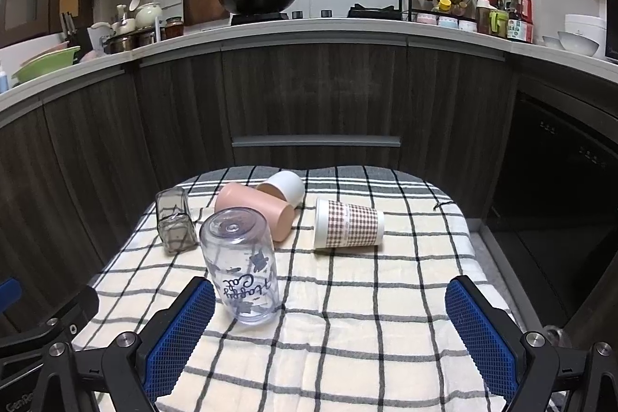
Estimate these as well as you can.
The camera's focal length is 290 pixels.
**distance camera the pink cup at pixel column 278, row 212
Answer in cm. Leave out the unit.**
39.3

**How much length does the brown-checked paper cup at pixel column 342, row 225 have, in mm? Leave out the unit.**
94

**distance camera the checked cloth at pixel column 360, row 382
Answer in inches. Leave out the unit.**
9.2

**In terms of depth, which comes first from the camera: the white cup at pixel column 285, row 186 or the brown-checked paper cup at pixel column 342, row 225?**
brown-checked paper cup

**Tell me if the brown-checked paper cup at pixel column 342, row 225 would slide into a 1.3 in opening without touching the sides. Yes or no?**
no

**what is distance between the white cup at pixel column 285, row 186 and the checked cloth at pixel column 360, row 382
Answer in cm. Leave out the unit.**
30.7

